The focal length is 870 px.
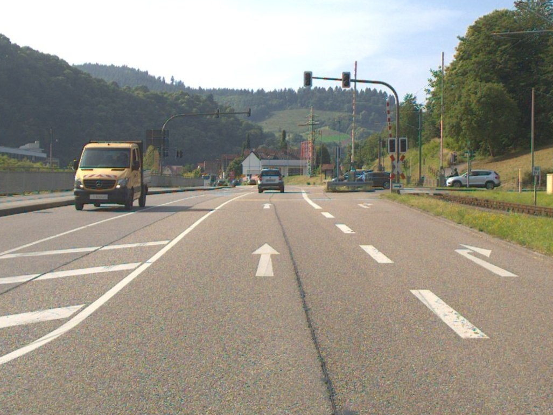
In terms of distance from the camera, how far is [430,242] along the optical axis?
55.4ft

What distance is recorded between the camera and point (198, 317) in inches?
340

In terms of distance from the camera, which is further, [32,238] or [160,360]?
[32,238]

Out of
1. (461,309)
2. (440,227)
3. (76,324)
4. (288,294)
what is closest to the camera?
(76,324)

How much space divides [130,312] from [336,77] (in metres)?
38.0

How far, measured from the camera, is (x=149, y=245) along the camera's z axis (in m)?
16.1

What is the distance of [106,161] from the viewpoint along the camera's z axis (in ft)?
99.5

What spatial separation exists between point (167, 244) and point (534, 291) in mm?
7660

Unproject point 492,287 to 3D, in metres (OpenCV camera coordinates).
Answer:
(2.65, 0.93, 10.69)

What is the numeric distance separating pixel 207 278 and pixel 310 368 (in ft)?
16.5

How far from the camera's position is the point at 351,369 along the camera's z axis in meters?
6.54

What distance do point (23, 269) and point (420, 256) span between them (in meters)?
6.20

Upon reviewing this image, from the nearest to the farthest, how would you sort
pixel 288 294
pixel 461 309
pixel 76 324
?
pixel 76 324 → pixel 461 309 → pixel 288 294

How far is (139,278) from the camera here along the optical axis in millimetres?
11298

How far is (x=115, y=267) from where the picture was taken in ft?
41.3

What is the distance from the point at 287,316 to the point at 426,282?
10.7 ft

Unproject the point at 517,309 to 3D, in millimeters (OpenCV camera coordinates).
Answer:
(2502, 1002, 9074)

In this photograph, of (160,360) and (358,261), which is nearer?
(160,360)

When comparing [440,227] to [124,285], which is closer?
[124,285]

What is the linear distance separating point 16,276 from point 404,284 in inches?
198

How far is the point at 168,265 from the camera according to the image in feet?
42.0

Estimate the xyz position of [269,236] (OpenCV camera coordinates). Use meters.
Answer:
(-0.15, 0.58, 18.26)

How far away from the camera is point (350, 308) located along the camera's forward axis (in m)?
9.26
